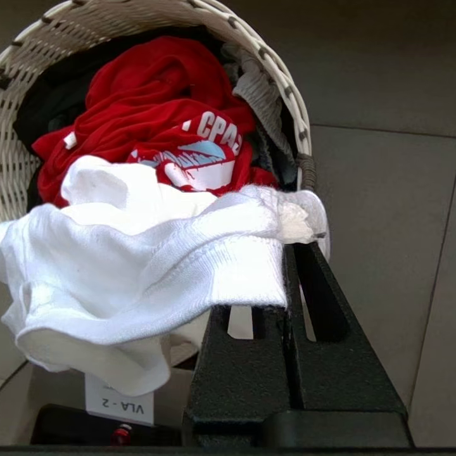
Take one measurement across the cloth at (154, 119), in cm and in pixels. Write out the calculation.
Actual size ≈ 20.8 cm
Opposite edges: (52, 132), (249, 108)
Size in pixels = √((249 − 52)² + (132 − 108)²) = 198 px
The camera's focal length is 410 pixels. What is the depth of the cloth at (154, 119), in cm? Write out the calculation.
Depth = focal length × actual size / size in pixels = 410 × 20.8 / 198 = 43.1 cm
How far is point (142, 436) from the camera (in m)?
0.567
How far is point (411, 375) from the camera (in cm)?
71.8
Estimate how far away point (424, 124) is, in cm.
66.9
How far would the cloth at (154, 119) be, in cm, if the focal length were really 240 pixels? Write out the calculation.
Depth = focal length × actual size / size in pixels = 240 × 20.8 / 198 = 25.2 cm
